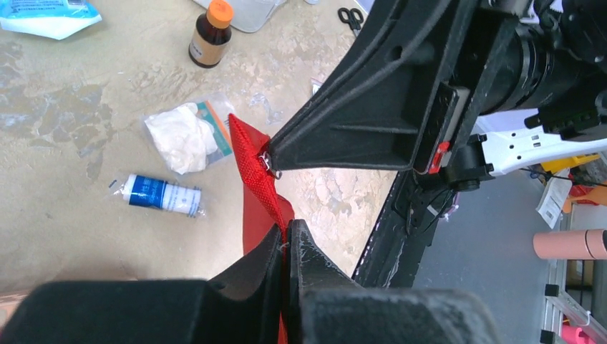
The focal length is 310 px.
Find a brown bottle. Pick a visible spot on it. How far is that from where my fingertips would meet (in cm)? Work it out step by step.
Where the fingertips would meet: pixel (291, 227), depth ≈ 14.8 cm
Brown bottle: pixel (211, 36), depth ≈ 38.2 cm
Forward = object depth − fingertip depth = 38.2 − 14.8 = 23.4 cm
Right of the fingertips ≈ -11.3 cm
Down from the fingertips ≈ -19.8 cm
Total distance = √(forward² + right² + down²) = √(23.4² + (-11.3)² + (-19.8)²) = 32.7 cm
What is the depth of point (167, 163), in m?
0.380
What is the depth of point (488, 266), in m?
0.649
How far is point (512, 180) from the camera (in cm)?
77.1
